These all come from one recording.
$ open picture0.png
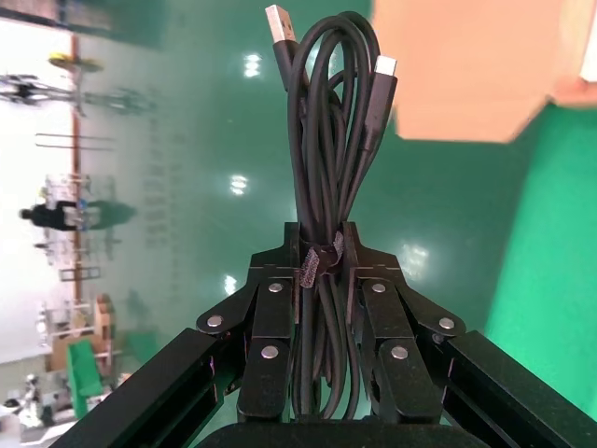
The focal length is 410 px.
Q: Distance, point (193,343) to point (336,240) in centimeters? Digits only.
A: 7.4
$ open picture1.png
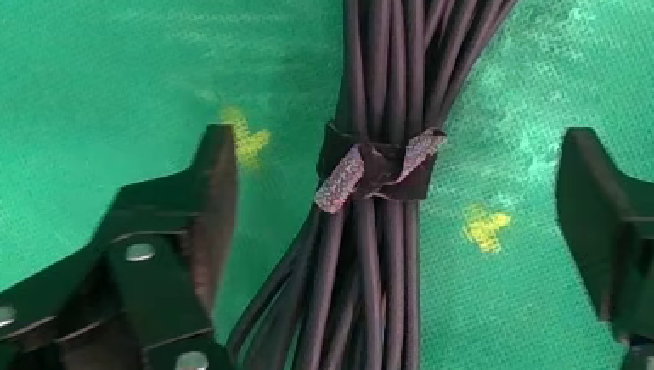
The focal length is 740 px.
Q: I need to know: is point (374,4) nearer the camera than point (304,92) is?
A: yes
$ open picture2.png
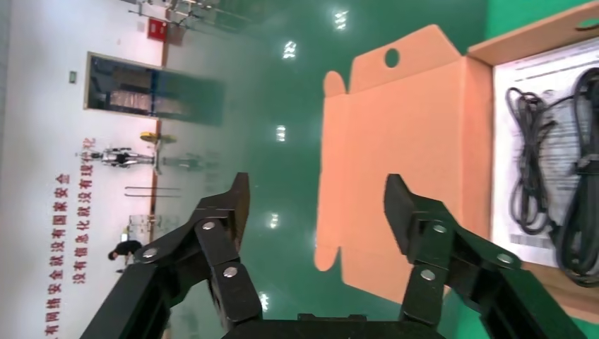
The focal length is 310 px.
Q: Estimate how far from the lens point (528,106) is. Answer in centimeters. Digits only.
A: 27.2
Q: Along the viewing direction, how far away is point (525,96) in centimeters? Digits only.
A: 27.6
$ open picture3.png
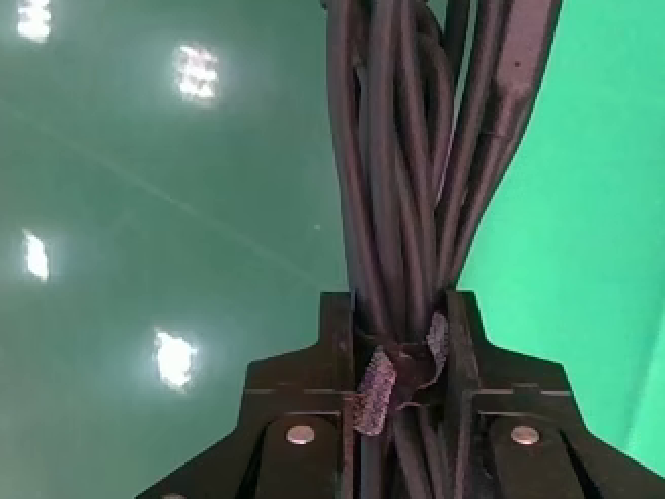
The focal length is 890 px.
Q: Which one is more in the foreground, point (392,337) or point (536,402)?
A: point (536,402)
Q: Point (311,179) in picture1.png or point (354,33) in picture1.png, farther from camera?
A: point (311,179) in picture1.png
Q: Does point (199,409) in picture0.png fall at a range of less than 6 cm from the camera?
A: no
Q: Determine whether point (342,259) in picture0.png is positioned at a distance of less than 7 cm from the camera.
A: no
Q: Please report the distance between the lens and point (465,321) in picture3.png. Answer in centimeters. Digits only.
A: 15.1
